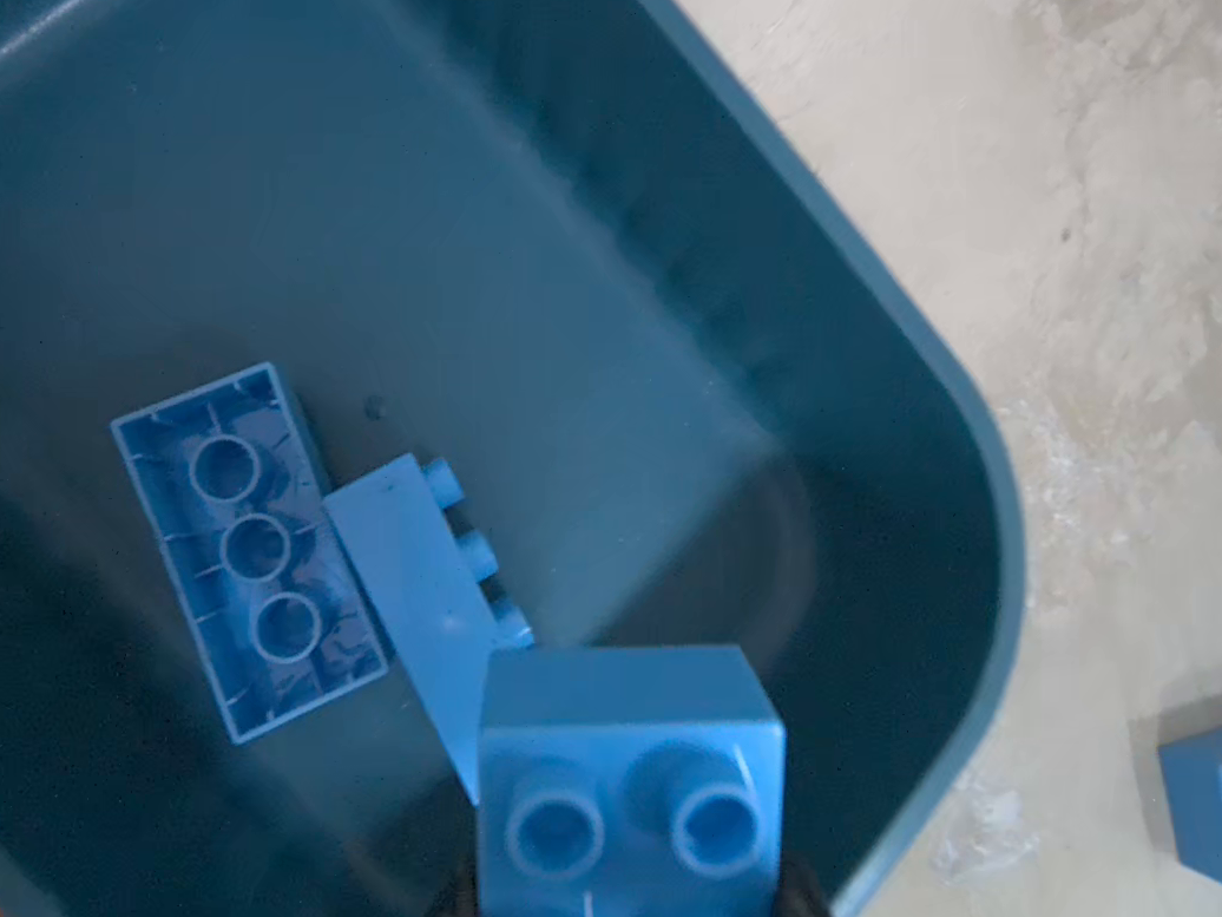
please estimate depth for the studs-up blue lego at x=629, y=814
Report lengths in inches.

3.1 inches

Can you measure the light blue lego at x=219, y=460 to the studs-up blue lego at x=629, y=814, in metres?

0.127 metres

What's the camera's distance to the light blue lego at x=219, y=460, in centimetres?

16.8 centimetres

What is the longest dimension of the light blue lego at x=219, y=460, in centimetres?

6.5 centimetres

